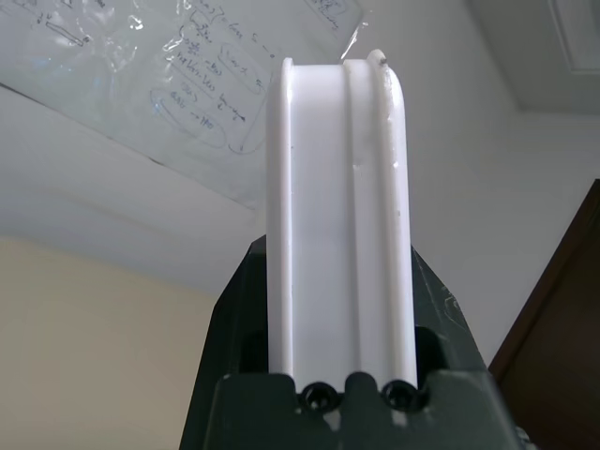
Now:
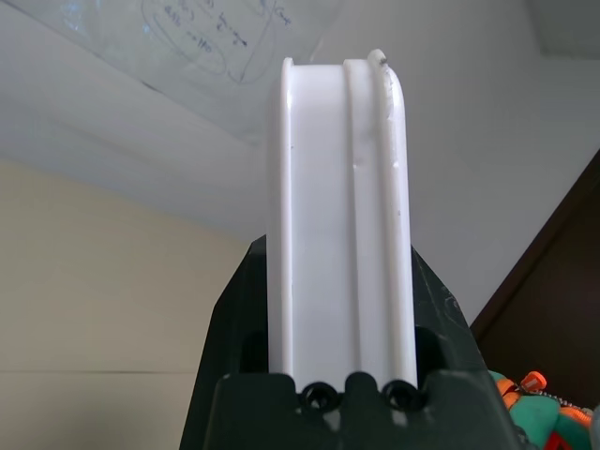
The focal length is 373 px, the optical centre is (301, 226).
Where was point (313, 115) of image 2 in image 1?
moved
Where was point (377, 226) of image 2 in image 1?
moved
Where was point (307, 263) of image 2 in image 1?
moved
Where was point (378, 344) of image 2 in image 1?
moved
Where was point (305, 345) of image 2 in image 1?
moved
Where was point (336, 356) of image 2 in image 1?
moved
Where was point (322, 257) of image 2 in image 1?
moved
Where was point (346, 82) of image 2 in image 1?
moved
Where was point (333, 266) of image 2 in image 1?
moved
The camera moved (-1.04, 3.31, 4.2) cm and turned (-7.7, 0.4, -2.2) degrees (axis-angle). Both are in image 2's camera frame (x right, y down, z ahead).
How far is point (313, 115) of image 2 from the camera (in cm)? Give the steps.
In image 1: it moved, so can't triangulate
Depth by eye: about 7.8 cm
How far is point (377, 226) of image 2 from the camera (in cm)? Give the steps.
In image 1: it moved, so can't triangulate
Depth by eye: about 7.5 cm
